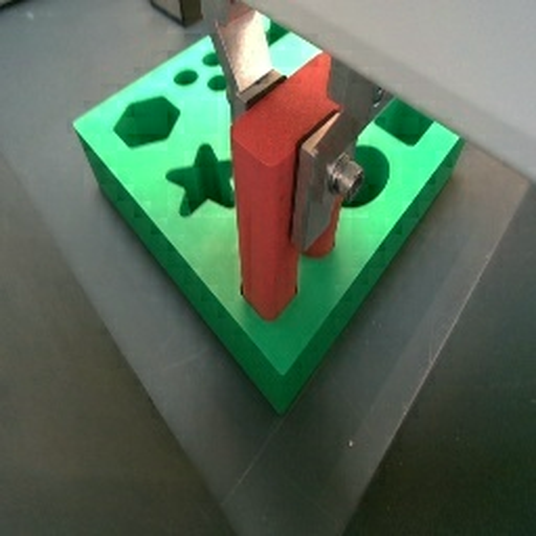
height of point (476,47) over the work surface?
approximately 17.3 cm
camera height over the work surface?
approximately 20.3 cm
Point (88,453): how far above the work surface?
approximately 4.4 cm
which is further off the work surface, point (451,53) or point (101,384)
point (451,53)
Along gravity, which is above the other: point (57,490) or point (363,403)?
point (57,490)
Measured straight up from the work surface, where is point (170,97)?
approximately 4.9 cm
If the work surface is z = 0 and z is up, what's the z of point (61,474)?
approximately 5.5 cm
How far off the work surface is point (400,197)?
approximately 4.8 cm
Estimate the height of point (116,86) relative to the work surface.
approximately 0.0 cm
